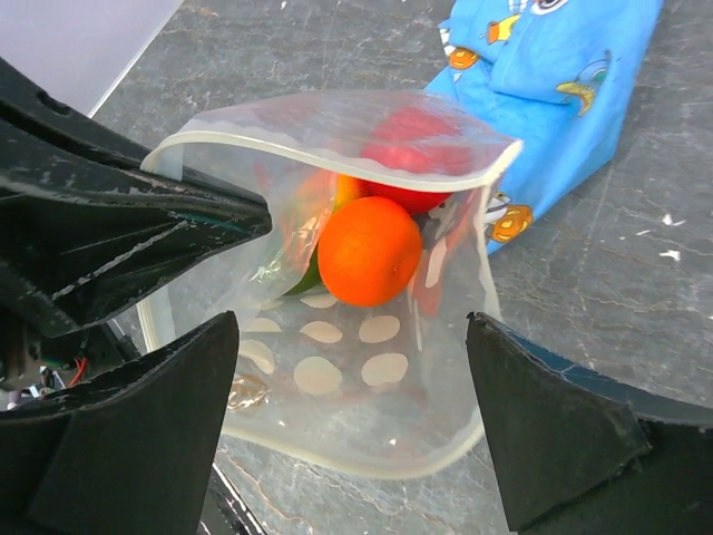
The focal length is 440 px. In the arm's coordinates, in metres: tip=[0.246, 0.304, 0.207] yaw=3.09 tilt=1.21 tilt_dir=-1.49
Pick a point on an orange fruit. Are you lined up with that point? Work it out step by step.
Orange fruit: at (370, 240)
Spot straight below the gripper: (443, 363)
Error right in the picture ≈ -0.027 m
Error up in the picture ≈ 0.070 m
Picture right, in the arm's axes = (cos(yaw), sin(yaw)) = (cos(3.09), sin(3.09)) = (-0.999, 0.052)
Picture up, in the arm's axes = (-sin(yaw), cos(yaw)) = (-0.052, -0.999)
Move = error right × picture right + error up × picture up = -0.027 × (-0.999, 0.052) + 0.070 × (-0.052, -0.999) = (0.023, -0.071) m
Target = tip + move = (0.246, 0.304) + (0.023, -0.071) = (0.269, 0.233) m
Distance to move = √(0.023² + (-0.071)²) = 0.075 m
Lined up (within 0.02 m)? 0.075 ≥ 0.02, so no
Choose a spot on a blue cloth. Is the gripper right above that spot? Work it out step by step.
Blue cloth: at (543, 69)
Spot straight below the gripper: (443, 363)
Error right in the picture ≈ 0.094 m
Error up in the picture ≈ 0.204 m
Picture right, in the arm's axes = (cos(yaw), sin(yaw)) = (cos(3.09), sin(3.09)) = (-0.999, 0.052)
Picture up, in the arm's axes = (-sin(yaw), cos(yaw)) = (-0.052, -0.999)
Move = error right × picture right + error up × picture up = 0.094 × (-0.999, 0.052) + 0.204 × (-0.052, -0.999) = (-0.105, -0.199) m
Target = tip + move = (0.246, 0.304) + (-0.105, -0.199) = (0.141, 0.105) m
Distance to move = √((-0.105)² + (-0.199)²) = 0.225 m
Lined up (within 0.02 m)? 0.225 ≥ 0.02, so no
